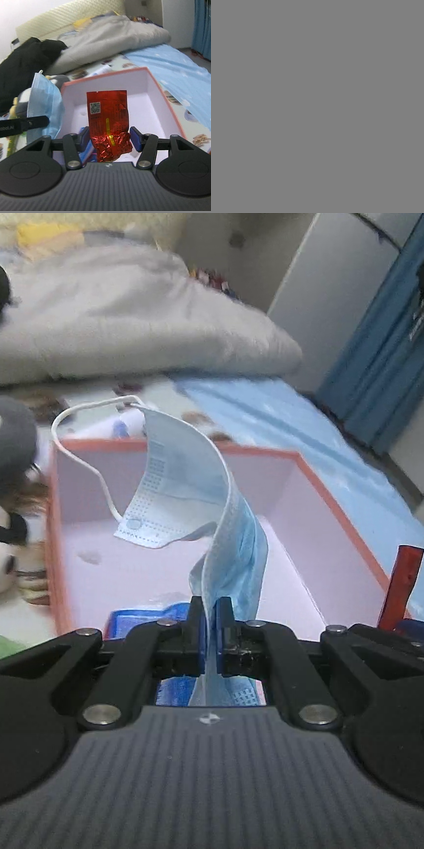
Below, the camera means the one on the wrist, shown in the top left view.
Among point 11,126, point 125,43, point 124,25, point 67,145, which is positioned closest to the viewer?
point 67,145

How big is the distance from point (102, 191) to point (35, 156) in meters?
0.04

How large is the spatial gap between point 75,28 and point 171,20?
4.631ft

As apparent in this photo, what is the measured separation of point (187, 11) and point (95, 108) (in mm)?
2215

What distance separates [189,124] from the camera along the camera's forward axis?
319mm

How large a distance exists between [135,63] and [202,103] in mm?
407

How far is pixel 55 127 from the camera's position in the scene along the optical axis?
0.19 metres

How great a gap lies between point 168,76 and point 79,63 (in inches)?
19.15

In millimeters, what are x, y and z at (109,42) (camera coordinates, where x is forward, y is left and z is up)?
(645, -23, 370)

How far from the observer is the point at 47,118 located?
178mm

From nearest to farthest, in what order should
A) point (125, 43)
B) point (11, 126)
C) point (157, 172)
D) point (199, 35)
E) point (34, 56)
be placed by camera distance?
point (157, 172) → point (11, 126) → point (34, 56) → point (125, 43) → point (199, 35)

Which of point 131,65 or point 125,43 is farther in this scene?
point 125,43

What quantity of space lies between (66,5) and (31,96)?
1.91 metres

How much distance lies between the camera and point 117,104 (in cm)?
13.8

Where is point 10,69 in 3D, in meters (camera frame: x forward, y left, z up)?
(0.556, 0.599, 0.218)

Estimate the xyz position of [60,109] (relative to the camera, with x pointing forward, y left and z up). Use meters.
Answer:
(0.195, 0.077, -0.007)

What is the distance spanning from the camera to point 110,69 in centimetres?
55.4

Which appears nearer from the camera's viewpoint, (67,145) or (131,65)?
(67,145)

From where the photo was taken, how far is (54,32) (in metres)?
1.50

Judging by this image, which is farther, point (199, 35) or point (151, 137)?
point (199, 35)

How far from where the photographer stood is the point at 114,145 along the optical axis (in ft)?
0.43

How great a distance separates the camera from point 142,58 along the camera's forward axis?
64.4cm

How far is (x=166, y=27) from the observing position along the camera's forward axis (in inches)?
53.31
